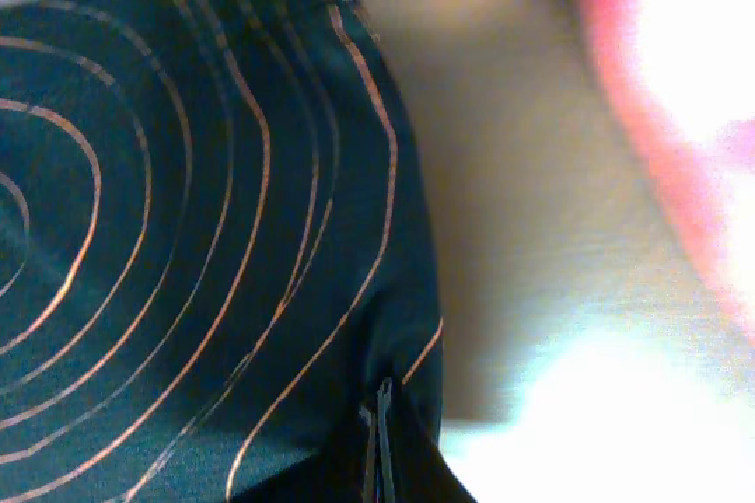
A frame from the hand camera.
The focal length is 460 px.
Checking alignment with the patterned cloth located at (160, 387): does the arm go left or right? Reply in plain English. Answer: Easy: left.
